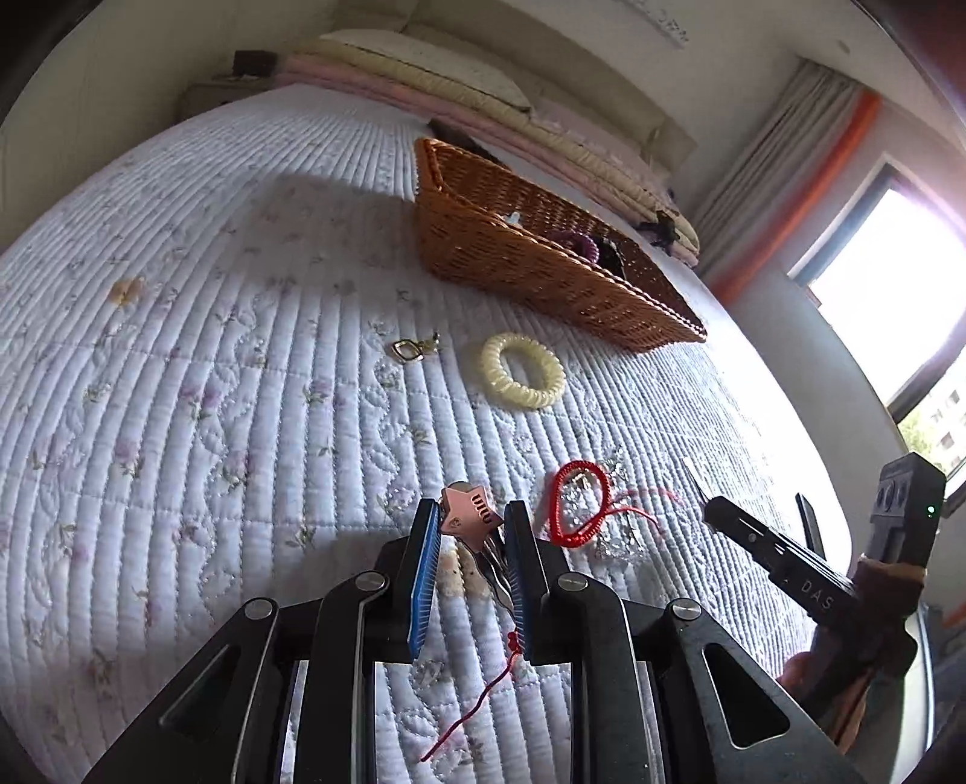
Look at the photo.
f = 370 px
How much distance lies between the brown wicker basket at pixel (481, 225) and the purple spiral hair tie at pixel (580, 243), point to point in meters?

roughly 0.148 m

